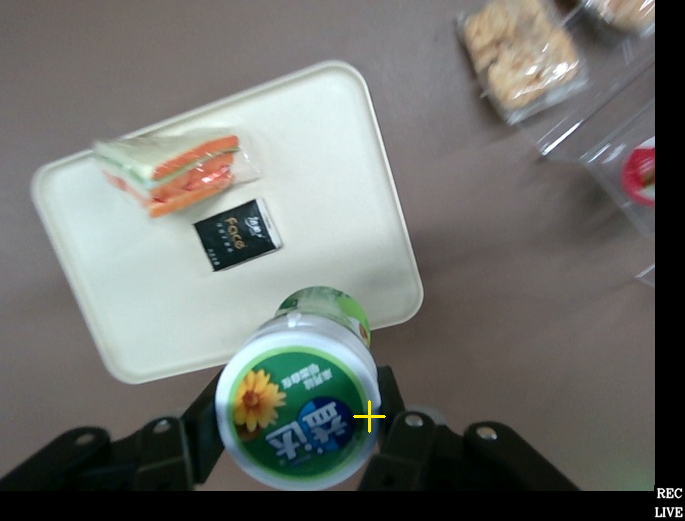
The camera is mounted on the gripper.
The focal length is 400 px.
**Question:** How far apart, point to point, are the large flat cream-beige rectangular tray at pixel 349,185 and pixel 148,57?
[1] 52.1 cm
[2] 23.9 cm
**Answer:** [2] 23.9 cm

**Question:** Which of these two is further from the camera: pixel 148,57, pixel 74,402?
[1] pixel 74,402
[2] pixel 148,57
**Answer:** [1] pixel 74,402

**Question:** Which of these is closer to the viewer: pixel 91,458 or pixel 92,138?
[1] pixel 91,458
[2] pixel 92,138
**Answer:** [1] pixel 91,458

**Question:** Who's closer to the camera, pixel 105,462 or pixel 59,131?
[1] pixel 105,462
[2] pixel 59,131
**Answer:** [1] pixel 105,462

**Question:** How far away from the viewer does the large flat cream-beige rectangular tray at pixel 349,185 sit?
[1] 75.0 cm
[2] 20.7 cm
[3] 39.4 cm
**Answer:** [3] 39.4 cm

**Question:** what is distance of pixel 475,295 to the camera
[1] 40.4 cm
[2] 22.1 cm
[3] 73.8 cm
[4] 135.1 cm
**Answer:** [1] 40.4 cm

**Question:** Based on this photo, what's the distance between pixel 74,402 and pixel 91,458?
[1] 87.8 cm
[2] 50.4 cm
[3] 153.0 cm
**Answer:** [2] 50.4 cm

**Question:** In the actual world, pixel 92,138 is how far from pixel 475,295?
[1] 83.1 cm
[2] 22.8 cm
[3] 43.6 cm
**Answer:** [3] 43.6 cm

